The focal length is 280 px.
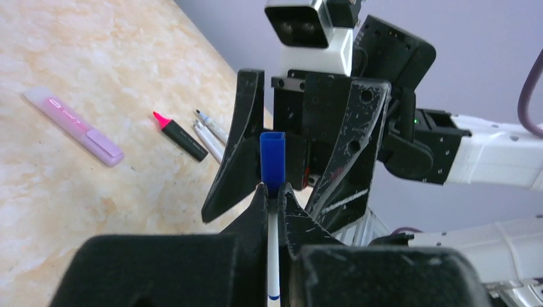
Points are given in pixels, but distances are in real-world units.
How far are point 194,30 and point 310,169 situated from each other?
0.554 meters

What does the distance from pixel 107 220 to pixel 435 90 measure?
2.015 ft

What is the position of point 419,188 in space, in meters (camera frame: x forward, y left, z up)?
(0.656, -0.343, -0.085)

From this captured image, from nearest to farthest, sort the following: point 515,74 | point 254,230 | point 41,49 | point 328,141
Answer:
point 254,230 < point 328,141 < point 41,49 < point 515,74

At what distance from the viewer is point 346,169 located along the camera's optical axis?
172mm

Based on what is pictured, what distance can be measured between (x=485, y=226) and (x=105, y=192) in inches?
17.96

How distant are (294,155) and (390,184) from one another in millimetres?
532

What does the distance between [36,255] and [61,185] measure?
71 mm

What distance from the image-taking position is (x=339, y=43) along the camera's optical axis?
0.194 metres

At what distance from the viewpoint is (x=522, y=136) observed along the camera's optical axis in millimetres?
256

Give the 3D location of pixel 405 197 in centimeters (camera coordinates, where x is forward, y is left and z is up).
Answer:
(67.8, -31.7, -10.8)

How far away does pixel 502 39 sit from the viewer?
19.58 inches

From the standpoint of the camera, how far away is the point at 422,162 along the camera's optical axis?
0.253 metres

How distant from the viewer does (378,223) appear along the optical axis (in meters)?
0.708

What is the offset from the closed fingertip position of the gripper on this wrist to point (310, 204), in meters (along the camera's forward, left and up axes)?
(0.018, -0.021, -0.012)

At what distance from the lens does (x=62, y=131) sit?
0.310 metres

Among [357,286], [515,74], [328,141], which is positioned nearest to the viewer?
[357,286]

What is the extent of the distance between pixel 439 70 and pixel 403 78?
1.273ft

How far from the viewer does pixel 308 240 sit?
7.6 cm

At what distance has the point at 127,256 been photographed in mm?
33

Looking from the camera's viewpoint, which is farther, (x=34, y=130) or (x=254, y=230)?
(x=34, y=130)

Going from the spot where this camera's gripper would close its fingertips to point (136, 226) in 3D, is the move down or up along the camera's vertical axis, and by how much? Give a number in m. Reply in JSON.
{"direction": "down", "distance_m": 0.062}

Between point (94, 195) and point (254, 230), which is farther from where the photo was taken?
point (94, 195)

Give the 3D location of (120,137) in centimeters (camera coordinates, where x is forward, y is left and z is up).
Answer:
(35.5, 20.2, 2.1)

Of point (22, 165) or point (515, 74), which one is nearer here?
point (22, 165)

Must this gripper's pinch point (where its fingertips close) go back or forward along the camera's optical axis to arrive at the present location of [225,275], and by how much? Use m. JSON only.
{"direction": "back", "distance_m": 0.117}

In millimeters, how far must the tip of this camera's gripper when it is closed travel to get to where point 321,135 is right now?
80
